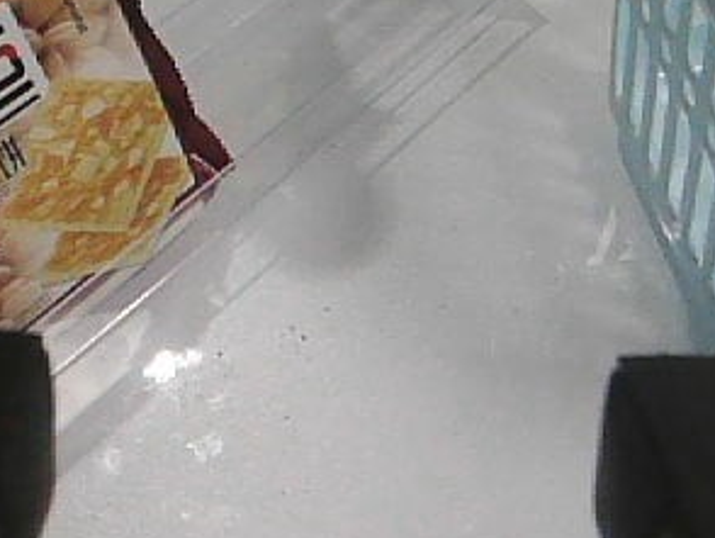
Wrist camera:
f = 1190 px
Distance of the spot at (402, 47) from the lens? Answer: Roughly 511 millimeters
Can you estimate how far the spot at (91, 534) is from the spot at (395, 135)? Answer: Roughly 194 millimeters
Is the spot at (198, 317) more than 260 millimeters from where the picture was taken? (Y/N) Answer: Y
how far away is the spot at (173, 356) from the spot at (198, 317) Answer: Roughly 18 millimeters
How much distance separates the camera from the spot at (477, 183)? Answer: Roughly 468 millimeters
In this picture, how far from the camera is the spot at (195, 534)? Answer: Roughly 393 millimeters
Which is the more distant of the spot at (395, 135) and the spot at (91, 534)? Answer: The spot at (395, 135)
